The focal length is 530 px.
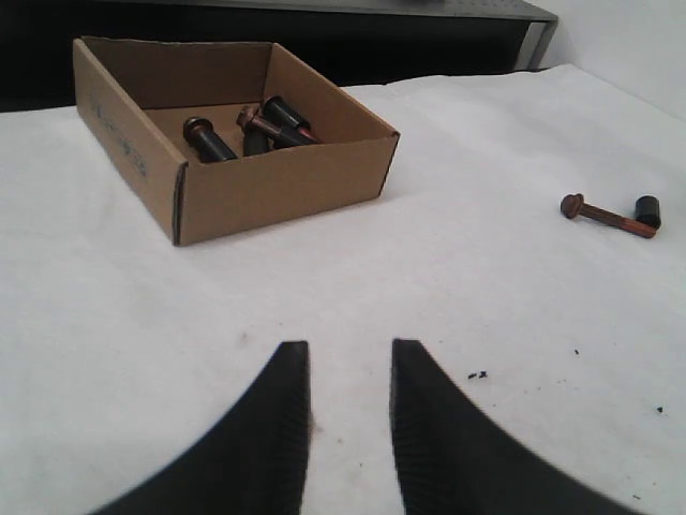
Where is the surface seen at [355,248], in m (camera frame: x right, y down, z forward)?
(0.007, 0.008, 0.314)

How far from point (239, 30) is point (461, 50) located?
32.5 cm

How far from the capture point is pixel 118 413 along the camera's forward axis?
0.199 meters

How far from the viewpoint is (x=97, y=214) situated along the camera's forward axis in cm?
28.5

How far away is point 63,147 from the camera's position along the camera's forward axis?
327mm

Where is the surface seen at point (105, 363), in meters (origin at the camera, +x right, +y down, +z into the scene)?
(-0.096, 0.052, 0.215)

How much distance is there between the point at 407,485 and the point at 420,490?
13 millimetres

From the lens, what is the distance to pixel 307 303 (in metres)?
0.269

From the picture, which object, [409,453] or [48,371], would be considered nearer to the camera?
[409,453]

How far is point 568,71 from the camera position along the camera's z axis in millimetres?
759

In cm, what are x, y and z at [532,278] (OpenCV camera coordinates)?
(11.8, 2.7, 33.2)

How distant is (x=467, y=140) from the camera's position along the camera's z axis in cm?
48.3

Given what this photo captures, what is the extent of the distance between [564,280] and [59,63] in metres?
0.387

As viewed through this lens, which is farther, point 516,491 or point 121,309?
point 121,309

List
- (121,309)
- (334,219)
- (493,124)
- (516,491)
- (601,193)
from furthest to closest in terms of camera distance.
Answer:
1. (493,124)
2. (601,193)
3. (334,219)
4. (121,309)
5. (516,491)

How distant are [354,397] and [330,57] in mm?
409

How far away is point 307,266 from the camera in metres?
0.291

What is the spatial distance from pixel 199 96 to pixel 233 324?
0.223m

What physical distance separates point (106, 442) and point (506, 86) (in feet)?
1.919

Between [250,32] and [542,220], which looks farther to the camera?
[250,32]

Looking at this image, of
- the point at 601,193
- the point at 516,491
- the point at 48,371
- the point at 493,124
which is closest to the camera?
the point at 516,491

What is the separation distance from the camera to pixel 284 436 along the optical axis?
0.082 metres

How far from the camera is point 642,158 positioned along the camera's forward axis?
1.795 ft
